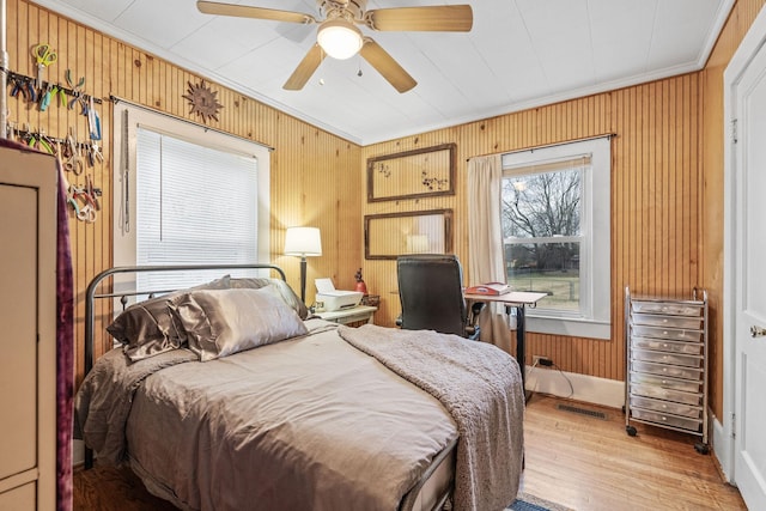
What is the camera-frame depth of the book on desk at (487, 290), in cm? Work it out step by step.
Opposite edges: (465, 290), (510, 288)
Physical size parallel to the image plane ≈ 39.0 cm
Size in the image = √((510 - 465)² + (290 - 288)²) = 45 px
Focal length ≈ 360 px
Depth = focal length · physical size / size in the image = 360 · 39.0 / 45 = 312.0 cm
